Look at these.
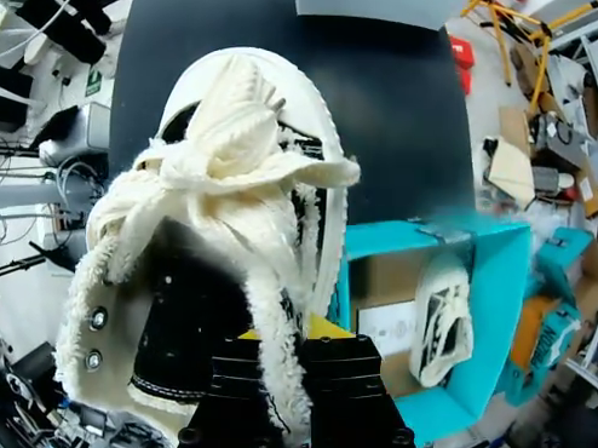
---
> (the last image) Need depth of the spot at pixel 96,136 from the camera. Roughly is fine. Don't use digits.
Eighty-two centimetres.
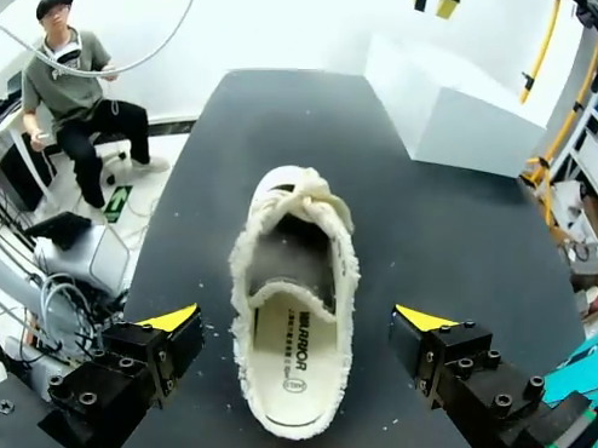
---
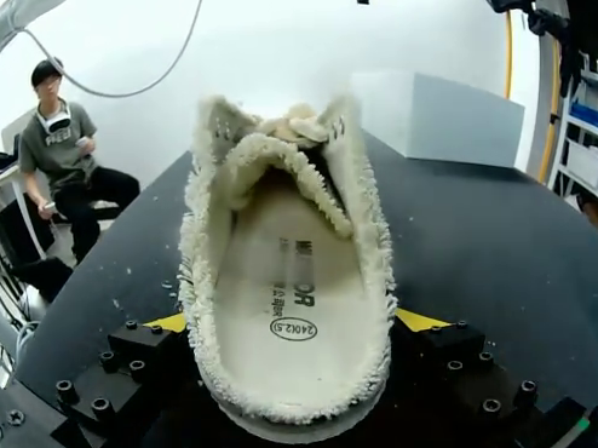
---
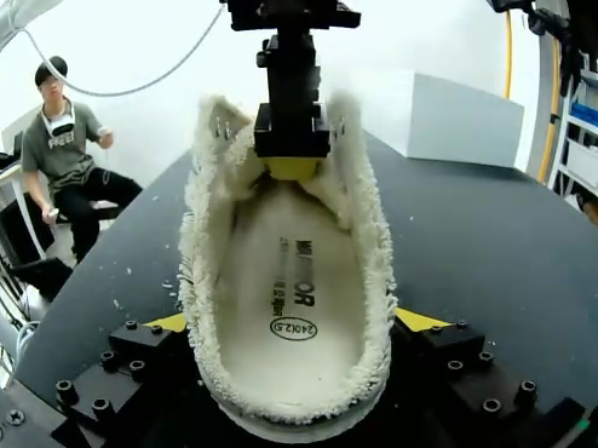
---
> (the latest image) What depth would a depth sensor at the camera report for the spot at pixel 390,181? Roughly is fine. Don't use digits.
Twenty-nine centimetres.
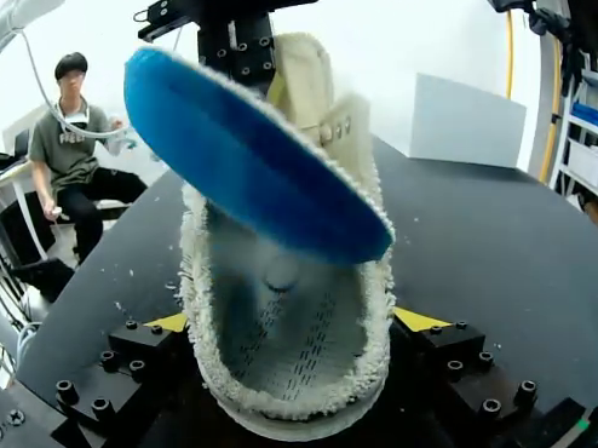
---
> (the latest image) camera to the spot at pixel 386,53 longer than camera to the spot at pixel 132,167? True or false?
False.
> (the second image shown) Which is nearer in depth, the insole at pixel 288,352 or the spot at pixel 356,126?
The insole at pixel 288,352.
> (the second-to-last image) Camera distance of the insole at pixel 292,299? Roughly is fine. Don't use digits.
Ten centimetres.
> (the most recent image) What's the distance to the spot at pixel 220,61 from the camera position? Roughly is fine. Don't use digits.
Eleven centimetres.
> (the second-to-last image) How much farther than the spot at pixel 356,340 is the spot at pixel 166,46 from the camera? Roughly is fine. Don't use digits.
One hundred seven centimetres.
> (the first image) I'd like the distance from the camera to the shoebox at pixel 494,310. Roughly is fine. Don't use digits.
Thirty-two centimetres.
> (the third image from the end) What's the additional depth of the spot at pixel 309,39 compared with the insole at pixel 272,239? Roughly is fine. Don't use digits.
One hundred eleven centimetres.
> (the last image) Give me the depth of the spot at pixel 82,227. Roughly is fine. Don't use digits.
Ninety-two centimetres.
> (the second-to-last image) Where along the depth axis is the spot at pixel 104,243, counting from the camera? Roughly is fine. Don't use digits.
Eighteen centimetres.
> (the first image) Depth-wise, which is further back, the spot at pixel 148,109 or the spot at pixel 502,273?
The spot at pixel 148,109.
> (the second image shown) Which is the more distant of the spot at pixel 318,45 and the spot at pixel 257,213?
The spot at pixel 318,45.
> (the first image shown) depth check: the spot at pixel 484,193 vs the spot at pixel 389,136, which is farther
The spot at pixel 484,193.
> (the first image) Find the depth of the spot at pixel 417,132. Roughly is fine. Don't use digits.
Thirty-nine centimetres.
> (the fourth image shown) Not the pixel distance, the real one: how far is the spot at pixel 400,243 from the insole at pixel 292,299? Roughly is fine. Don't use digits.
Eleven centimetres.
